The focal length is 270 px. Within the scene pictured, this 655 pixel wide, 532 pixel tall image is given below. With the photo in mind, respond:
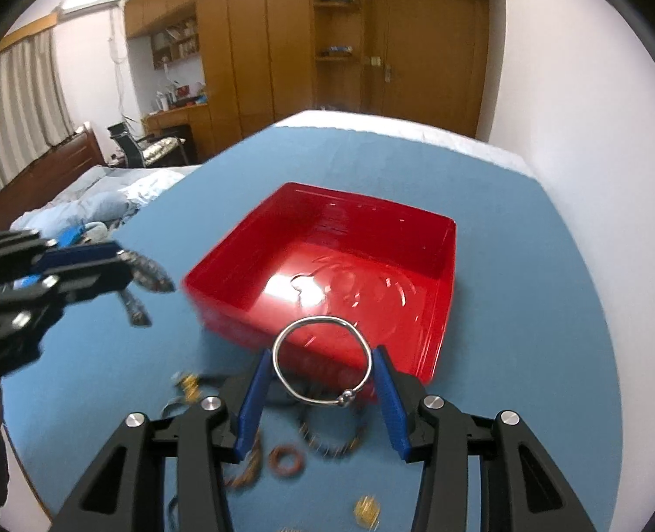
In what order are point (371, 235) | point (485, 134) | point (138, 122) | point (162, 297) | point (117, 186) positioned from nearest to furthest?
point (162, 297), point (371, 235), point (117, 186), point (485, 134), point (138, 122)

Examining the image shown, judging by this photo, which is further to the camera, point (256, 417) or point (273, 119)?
point (273, 119)

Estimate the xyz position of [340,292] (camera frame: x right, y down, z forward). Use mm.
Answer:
(16, 32, 318)

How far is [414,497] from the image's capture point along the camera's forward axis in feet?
0.499

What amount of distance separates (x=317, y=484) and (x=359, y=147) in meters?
0.744

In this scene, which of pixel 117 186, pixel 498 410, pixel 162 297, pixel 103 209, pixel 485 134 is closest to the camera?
pixel 498 410

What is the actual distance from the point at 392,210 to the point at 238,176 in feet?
1.262

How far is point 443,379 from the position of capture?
235 millimetres

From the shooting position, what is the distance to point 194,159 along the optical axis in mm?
2490

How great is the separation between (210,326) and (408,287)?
0.239m

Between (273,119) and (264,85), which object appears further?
(273,119)

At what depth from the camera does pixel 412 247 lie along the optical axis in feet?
1.193

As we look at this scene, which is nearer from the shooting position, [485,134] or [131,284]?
[131,284]

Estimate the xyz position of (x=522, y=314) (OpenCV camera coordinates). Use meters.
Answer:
(0.267, 0.061, 0.289)

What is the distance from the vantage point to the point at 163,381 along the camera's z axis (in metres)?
0.227

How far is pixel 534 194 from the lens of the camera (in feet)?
1.899

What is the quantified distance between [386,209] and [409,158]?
1.272 ft

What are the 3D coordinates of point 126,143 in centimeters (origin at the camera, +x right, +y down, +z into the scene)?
(-168.6, -108.6, 161.6)

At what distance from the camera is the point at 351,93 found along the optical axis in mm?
1954

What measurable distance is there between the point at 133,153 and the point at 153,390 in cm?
240.5

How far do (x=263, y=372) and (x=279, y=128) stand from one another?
0.951 meters

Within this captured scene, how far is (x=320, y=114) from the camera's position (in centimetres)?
104.1

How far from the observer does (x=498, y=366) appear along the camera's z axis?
23.9 cm
